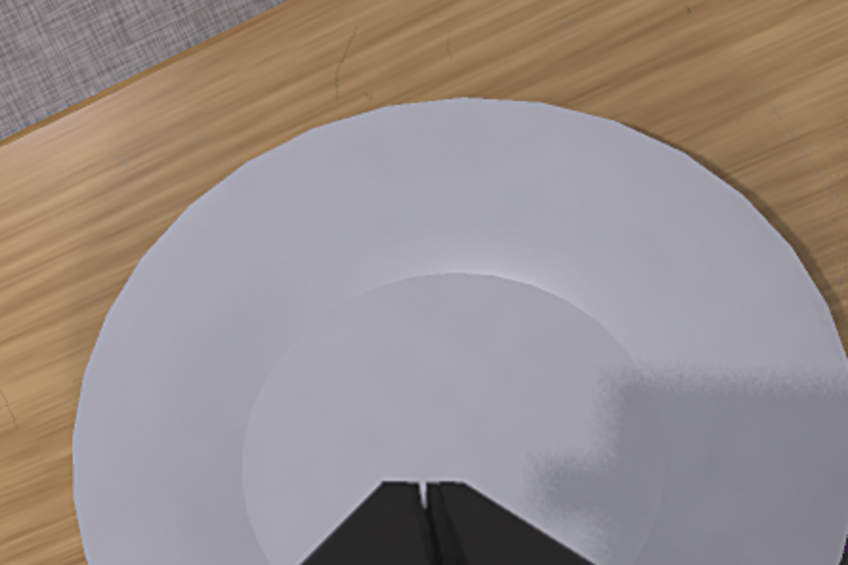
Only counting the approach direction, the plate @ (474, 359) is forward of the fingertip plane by 0.086 metres.
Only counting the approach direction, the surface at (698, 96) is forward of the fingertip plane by 0.092 metres.
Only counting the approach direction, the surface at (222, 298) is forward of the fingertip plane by 0.080 metres.
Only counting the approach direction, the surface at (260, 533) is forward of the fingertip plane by 0.087 metres.
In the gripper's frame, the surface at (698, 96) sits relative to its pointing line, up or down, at 0.063 metres up.
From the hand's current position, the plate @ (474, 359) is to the right.
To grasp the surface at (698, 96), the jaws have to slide right.
